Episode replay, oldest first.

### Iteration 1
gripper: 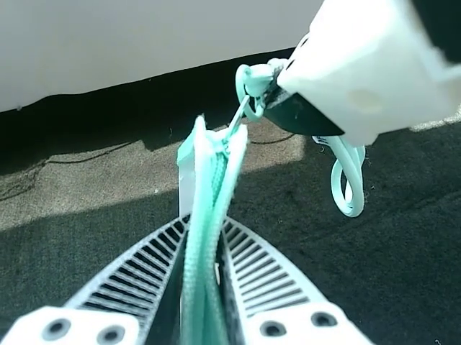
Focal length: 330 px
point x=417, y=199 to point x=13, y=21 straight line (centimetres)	45.6
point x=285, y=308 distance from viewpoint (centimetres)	7.8

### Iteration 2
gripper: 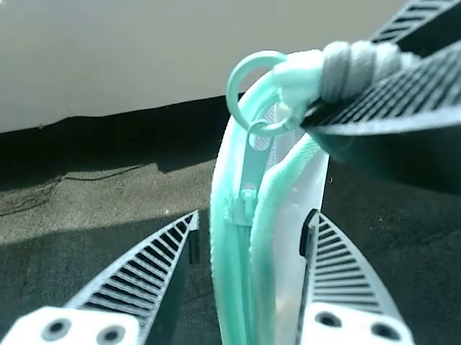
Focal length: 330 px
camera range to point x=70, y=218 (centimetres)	33.7
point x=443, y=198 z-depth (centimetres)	36.0
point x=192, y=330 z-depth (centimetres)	27.3

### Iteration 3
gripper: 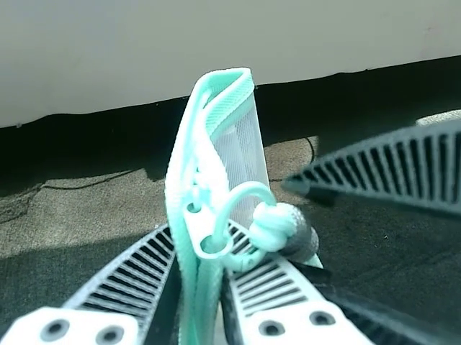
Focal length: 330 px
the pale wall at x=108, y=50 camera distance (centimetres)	37.3

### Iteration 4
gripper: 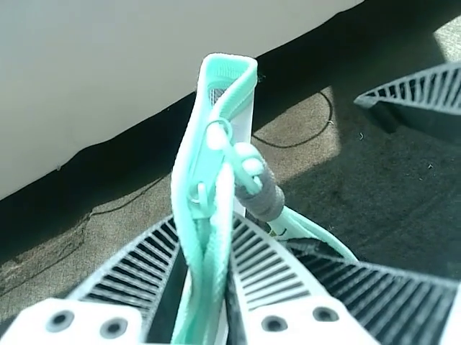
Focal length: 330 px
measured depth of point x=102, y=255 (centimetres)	29.6
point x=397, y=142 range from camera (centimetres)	27.9

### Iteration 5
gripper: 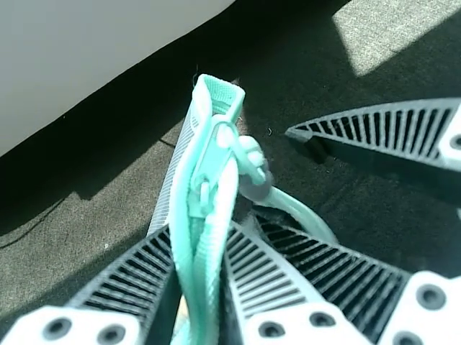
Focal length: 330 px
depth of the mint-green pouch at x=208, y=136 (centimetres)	11.2
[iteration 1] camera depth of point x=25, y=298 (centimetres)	28.7
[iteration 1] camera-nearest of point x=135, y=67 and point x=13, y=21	point x=13, y=21
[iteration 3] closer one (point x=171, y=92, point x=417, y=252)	point x=417, y=252
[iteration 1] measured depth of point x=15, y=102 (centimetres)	42.0
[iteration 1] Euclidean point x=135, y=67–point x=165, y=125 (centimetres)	9.7
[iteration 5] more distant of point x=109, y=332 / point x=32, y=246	point x=32, y=246
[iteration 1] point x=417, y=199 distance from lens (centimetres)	34.1
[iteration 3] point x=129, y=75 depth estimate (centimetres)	40.6
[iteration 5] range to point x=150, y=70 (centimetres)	28.9
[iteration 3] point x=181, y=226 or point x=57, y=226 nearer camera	point x=181, y=226
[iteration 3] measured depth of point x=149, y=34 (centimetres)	37.4
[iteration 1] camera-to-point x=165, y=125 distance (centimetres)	40.0
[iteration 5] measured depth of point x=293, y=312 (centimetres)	7.2
